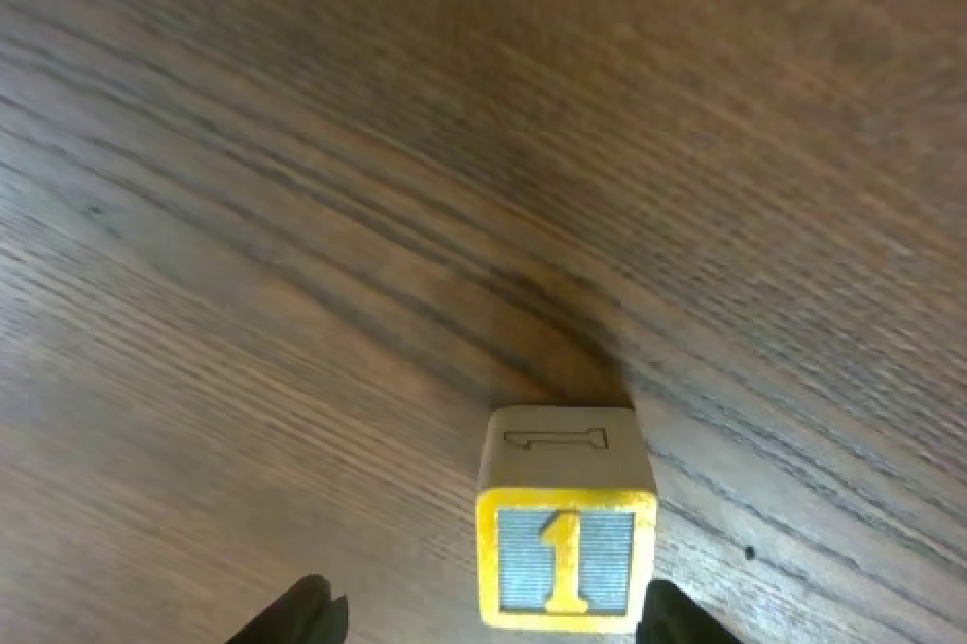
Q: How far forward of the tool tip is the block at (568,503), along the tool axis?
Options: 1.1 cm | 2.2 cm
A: 2.2 cm
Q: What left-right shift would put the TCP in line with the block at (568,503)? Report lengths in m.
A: right: 0.014 m
